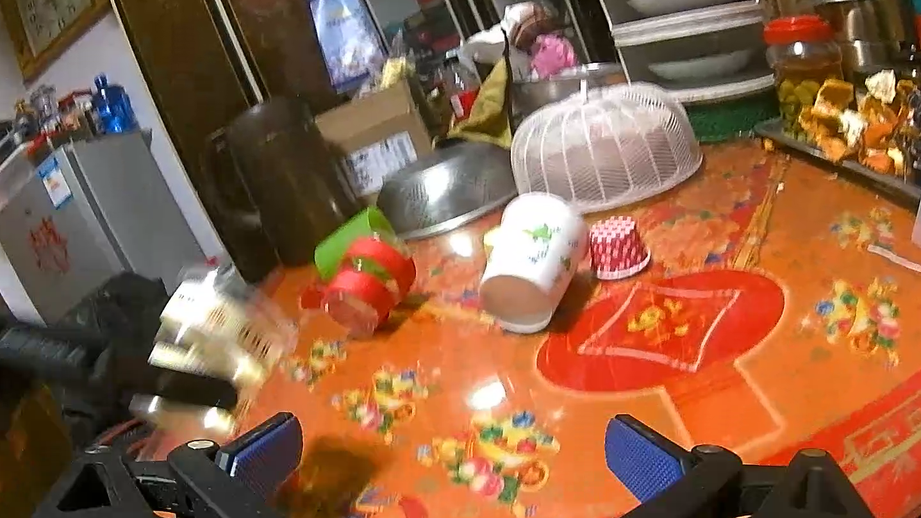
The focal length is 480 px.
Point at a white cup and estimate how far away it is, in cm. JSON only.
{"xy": [534, 261], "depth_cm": 30.2}
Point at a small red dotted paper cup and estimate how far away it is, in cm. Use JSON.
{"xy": [618, 249], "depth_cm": 33.3}
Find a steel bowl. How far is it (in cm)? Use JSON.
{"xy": [448, 191], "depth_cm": 60.5}
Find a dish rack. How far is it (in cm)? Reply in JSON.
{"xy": [678, 4], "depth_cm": 47.0}
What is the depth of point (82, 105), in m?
1.278
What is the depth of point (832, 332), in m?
0.207
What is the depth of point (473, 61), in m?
0.810
